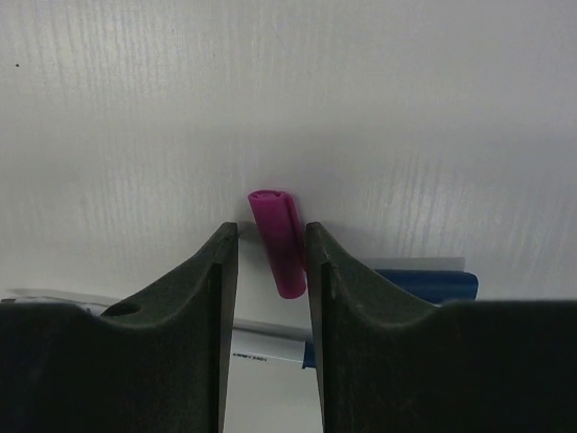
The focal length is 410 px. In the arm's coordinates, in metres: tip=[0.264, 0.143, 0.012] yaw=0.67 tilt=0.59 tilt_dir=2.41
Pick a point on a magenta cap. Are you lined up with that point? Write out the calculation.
Magenta cap: pixel (273, 207)
Going straight down, the gripper lands at: (271, 231)
Gap right in the picture ~ 0.002 m
Gap up in the picture ~ 0.012 m
Picture right, in the arm's axes = (cos(yaw), sin(yaw)) = (cos(0.67), sin(0.67)) = (0.784, 0.621)
Picture up, in the arm's axes = (-sin(yaw), cos(yaw)) = (-0.621, 0.784)
Move = gap right * picture right + gap up * picture up = 0.002 * (0.784, 0.621) + 0.012 * (-0.621, 0.784) = (-0.006, 0.011) m
Goal = tip + move = (0.264, 0.143) + (-0.006, 0.011) = (0.258, 0.154) m
Length of the move = sqrt((-0.006)**2 + 0.011**2) = 0.013 m
Lined up (within 0.02 m)? 0.013 < 0.02, so yes
